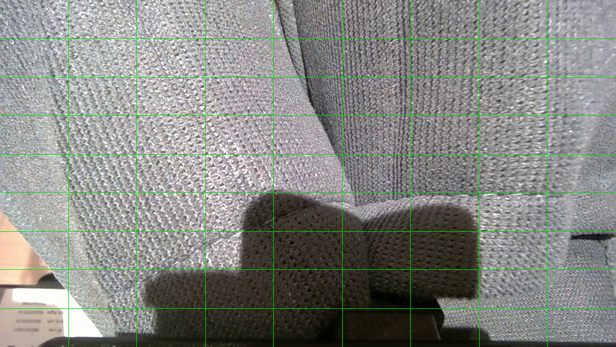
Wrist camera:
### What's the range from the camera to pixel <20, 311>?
Roughly 37.2 centimetres.

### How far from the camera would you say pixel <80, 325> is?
Roughly 36.7 centimetres.

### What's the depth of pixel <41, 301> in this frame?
Roughly 37.5 centimetres.

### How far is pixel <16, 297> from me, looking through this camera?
Roughly 37.6 centimetres.

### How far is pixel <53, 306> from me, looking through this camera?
Roughly 37.4 centimetres.

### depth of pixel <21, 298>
Roughly 37.6 centimetres.

